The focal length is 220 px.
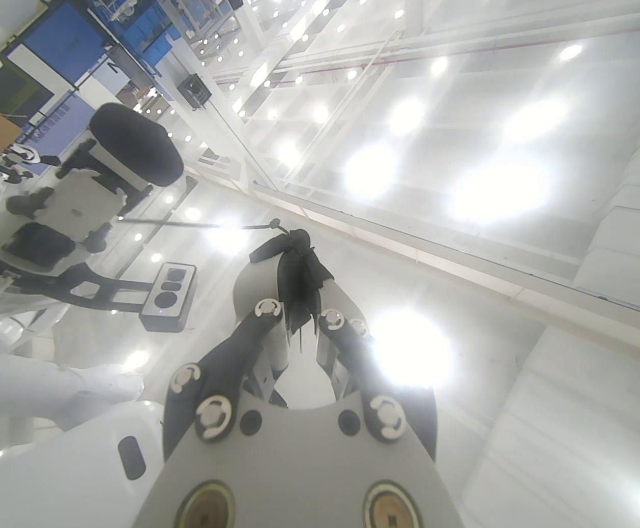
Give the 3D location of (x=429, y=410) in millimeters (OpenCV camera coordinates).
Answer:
(32, 44, 71)

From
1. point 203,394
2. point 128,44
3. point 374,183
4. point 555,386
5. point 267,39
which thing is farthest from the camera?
point 267,39

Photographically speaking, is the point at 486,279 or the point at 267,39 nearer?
the point at 486,279

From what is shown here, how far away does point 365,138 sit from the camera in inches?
156.52

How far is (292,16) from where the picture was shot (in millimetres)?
5166

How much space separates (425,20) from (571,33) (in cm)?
218.6

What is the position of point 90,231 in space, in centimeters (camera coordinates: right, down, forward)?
(-19.4, -2.8, 17.8)

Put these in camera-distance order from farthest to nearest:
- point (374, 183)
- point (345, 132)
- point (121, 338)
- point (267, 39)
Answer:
1. point (267, 39)
2. point (121, 338)
3. point (345, 132)
4. point (374, 183)

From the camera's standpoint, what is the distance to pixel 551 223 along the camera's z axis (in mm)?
2611

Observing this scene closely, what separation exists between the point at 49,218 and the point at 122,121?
0.303 ft

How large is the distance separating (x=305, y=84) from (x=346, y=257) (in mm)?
4211

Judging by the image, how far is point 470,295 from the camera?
278.2 cm

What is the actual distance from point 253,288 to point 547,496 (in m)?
2.616

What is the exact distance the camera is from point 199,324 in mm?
4083

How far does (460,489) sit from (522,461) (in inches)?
19.87

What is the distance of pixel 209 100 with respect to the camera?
2.716 meters

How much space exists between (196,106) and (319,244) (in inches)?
99.49

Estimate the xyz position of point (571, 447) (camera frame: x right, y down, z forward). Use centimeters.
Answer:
(170.2, 124.9, 168.8)

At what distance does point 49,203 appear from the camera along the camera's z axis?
156mm

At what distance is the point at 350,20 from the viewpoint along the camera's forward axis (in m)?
4.983

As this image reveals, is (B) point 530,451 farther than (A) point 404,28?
No

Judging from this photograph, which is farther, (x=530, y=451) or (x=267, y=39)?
(x=267, y=39)

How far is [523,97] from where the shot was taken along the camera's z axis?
10.146ft
